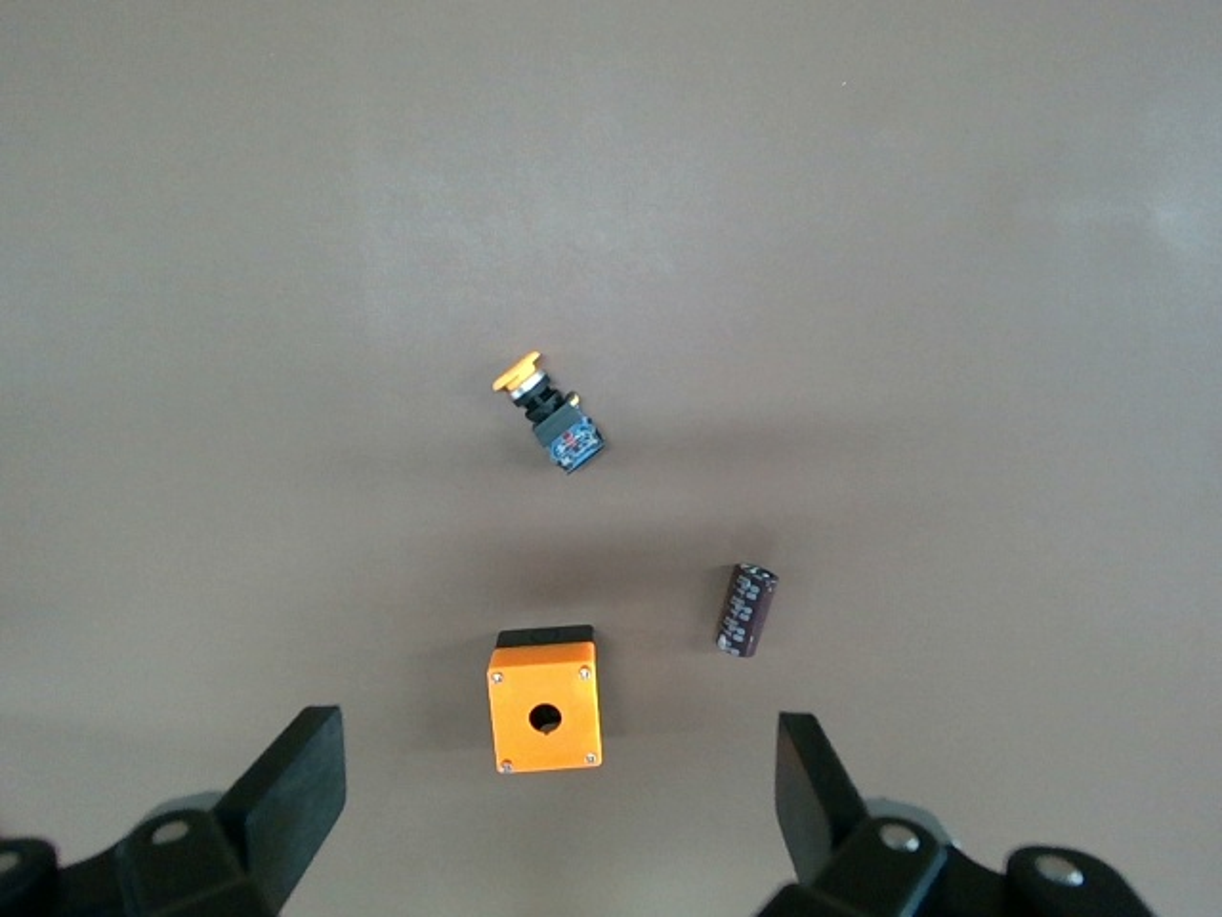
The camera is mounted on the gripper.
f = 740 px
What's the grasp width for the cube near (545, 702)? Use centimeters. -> roughly 7.4 cm
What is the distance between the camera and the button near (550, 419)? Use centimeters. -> roughly 49.3 cm
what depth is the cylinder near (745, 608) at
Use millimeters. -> roughly 527 mm
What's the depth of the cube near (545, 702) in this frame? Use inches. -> roughly 19.4 in
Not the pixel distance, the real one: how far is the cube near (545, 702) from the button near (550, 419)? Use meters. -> roughly 0.189 m
